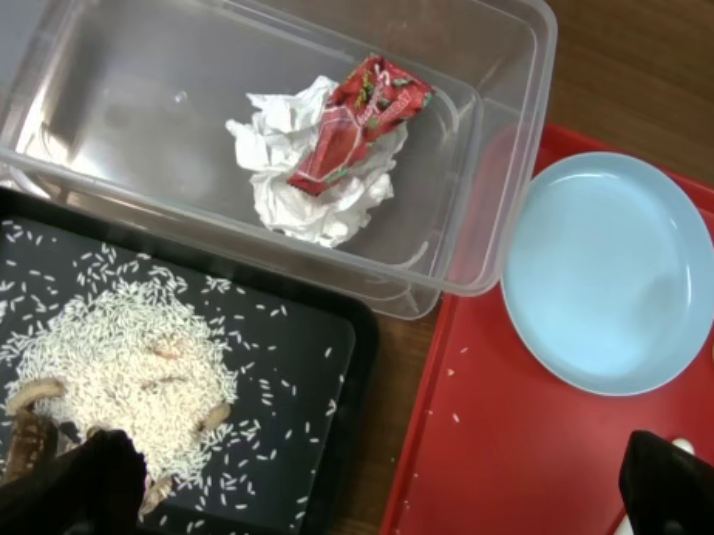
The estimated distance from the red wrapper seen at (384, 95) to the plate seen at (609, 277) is 8.8 in.
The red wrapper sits 13.9 in from the camera.
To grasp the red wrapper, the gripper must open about 1.6 in.
